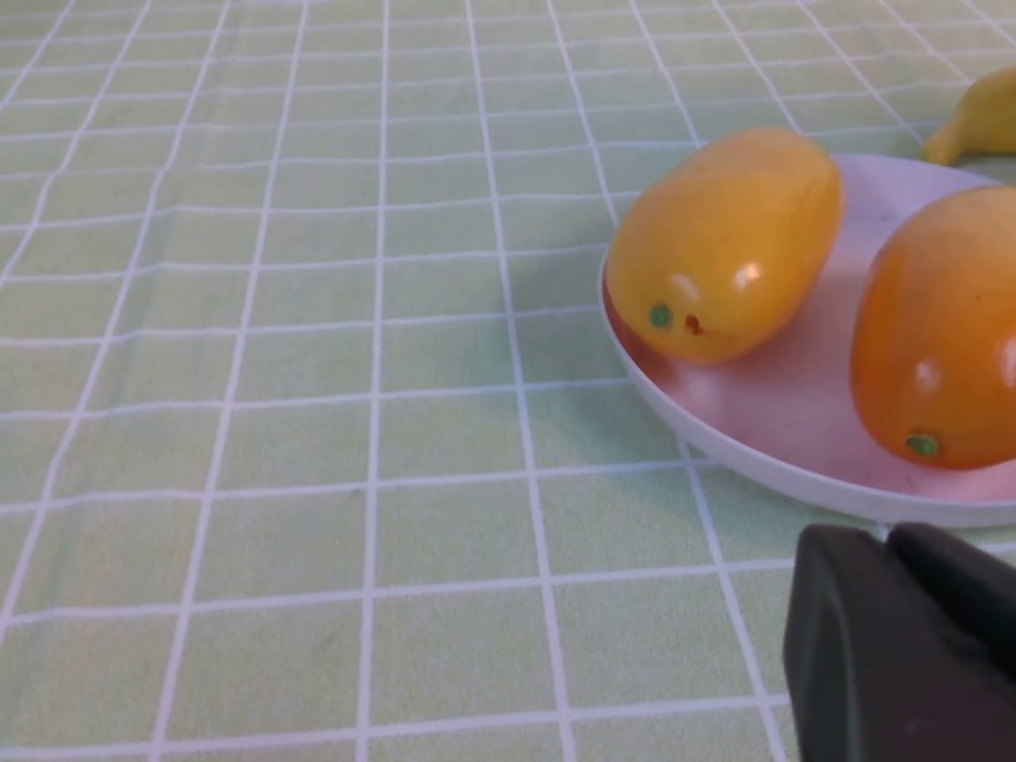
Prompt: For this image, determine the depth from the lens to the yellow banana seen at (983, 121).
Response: 40.8 centimetres

